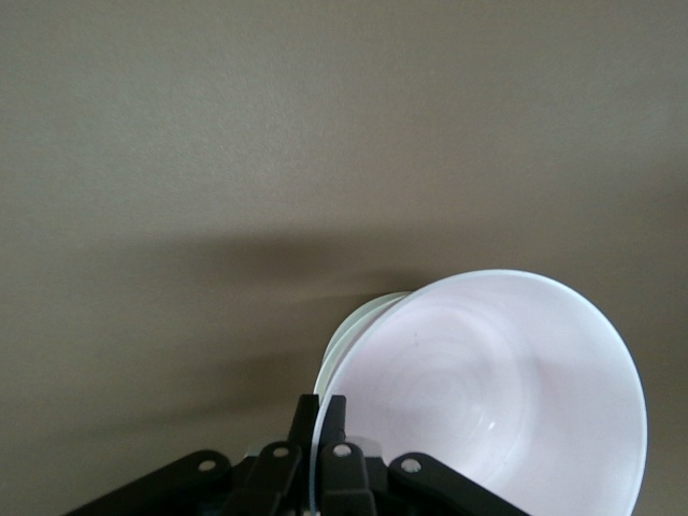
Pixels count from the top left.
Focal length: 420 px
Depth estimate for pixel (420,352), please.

185 millimetres.

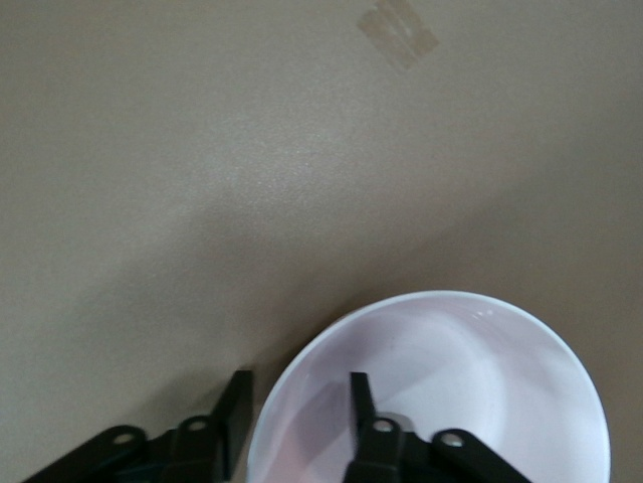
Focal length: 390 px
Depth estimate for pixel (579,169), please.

170 millimetres.

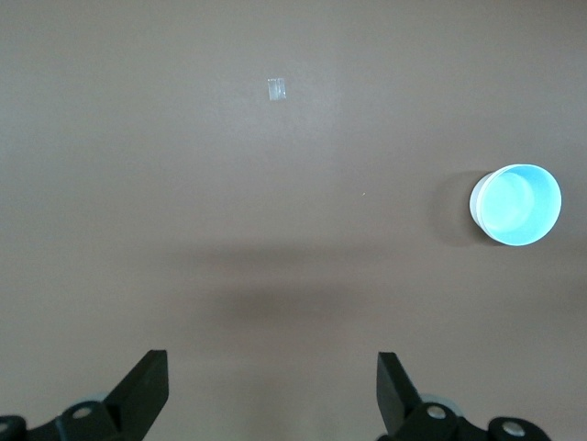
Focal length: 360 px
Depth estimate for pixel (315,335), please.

596 millimetres.

